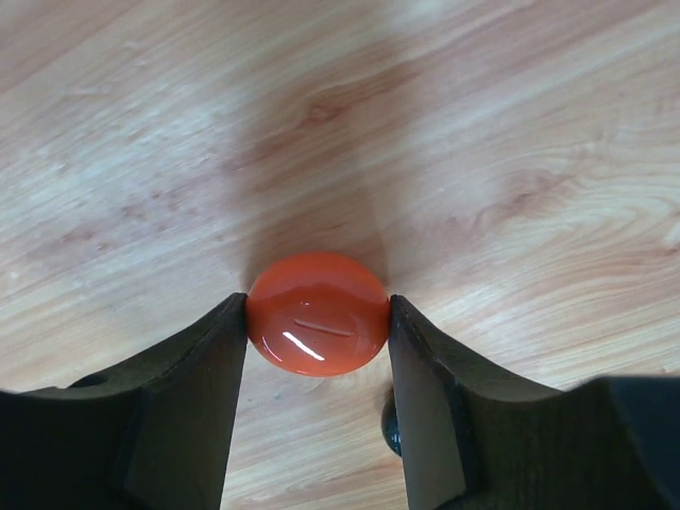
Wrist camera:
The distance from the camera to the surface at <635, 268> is 15.4 cm.
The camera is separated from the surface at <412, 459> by 10.5 cm.
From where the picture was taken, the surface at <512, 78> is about 11.6 cm away.
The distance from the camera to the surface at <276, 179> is 13.1 cm.
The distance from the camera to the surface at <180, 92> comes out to 11.6 cm.
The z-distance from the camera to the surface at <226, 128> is 12.2 cm.
